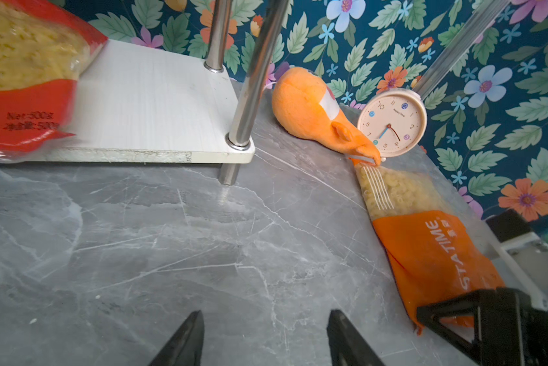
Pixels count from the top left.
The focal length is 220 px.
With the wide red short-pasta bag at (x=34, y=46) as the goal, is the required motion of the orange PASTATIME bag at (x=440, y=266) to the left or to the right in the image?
Left.
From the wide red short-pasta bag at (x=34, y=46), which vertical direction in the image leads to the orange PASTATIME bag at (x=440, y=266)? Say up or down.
Down.
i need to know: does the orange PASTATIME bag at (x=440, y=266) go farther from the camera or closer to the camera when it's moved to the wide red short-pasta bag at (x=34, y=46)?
Closer.
